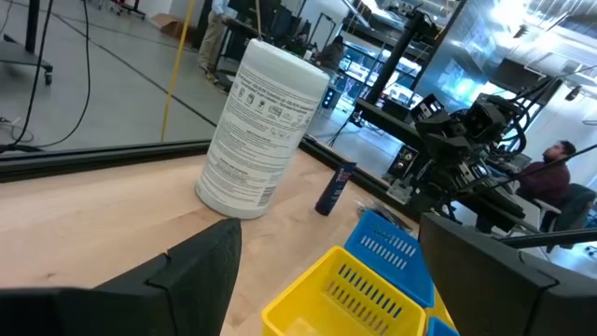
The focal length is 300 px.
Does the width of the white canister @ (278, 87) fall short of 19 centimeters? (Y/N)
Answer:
Y
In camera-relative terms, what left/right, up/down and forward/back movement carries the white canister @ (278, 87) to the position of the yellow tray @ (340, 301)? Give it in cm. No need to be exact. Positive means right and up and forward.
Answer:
[+7, -24, +1]
